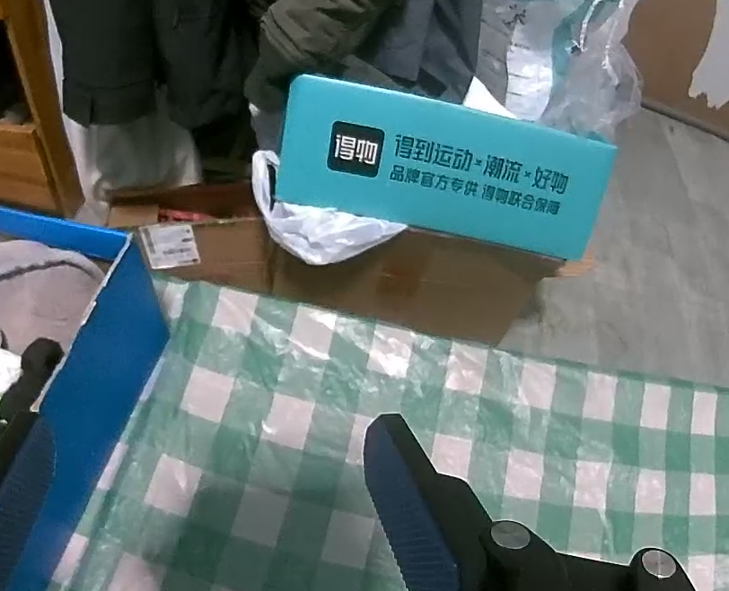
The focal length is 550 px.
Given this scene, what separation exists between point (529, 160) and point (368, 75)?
182 millimetres

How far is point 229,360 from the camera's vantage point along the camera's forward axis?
0.379 metres

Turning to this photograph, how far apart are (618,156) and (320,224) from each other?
1075 mm

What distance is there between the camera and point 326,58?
48.9 cm

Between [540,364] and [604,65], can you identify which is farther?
[604,65]

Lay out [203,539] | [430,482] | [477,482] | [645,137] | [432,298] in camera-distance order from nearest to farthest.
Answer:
[430,482] < [203,539] < [477,482] < [432,298] < [645,137]

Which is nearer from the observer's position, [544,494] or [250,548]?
[250,548]

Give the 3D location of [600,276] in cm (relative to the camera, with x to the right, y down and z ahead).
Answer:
(47.6, -3.4, 103.4)

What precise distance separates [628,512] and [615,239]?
33.65 inches

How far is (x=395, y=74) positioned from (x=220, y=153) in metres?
0.458

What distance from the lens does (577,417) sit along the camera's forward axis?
40.4 centimetres

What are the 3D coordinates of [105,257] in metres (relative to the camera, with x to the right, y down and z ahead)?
(-0.155, -0.023, 0.307)

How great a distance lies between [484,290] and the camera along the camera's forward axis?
68.2 cm

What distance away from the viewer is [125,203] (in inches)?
32.53

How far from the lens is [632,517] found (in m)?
0.371

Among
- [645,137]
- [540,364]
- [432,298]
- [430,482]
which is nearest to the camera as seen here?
[430,482]

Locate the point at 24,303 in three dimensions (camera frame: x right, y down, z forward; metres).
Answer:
(-0.222, 0.006, 0.316)

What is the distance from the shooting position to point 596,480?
384 millimetres

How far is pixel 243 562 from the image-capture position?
0.309 metres

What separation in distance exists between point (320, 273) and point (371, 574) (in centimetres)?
41.5

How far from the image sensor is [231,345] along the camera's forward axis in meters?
0.384

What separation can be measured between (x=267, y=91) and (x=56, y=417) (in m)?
0.384

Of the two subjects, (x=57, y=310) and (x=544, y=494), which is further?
(x=544, y=494)
